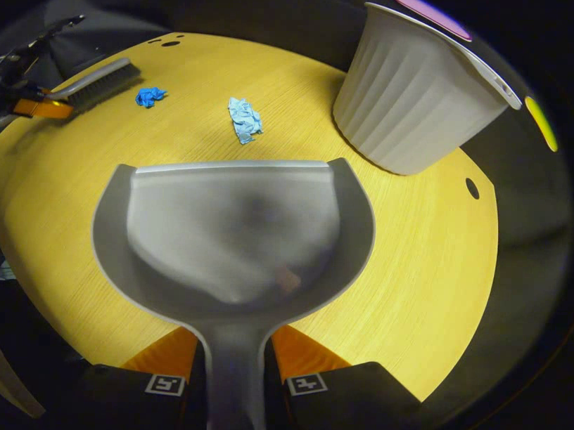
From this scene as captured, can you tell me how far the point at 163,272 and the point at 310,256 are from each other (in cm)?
11.3

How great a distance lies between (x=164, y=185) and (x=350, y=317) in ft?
0.77

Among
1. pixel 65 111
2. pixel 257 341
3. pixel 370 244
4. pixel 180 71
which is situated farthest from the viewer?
pixel 180 71

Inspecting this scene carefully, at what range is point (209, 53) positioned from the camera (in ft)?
1.16

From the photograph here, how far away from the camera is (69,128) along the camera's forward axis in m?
0.21

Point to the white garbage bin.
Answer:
[413, 100]

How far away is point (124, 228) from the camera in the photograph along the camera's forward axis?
0.14 metres

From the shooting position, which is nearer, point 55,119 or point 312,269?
point 312,269

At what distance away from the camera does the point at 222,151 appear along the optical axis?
24.9 cm

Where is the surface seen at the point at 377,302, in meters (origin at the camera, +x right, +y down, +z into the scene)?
(0.107, 0.106, 0.222)

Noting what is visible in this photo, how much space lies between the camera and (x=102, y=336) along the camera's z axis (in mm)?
136

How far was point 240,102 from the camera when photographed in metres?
0.27

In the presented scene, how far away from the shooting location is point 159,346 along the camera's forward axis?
84mm

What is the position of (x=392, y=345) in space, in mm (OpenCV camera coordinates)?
(140, 169, 206)

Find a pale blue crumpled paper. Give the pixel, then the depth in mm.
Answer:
(245, 119), 251 mm

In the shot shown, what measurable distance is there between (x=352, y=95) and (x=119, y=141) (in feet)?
1.03

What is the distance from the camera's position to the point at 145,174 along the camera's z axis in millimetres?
170

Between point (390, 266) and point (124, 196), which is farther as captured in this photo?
point (390, 266)

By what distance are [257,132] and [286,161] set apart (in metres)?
0.11

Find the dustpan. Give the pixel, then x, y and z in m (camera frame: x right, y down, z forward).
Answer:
[233,235], at (-0.041, 0.018, 0.169)
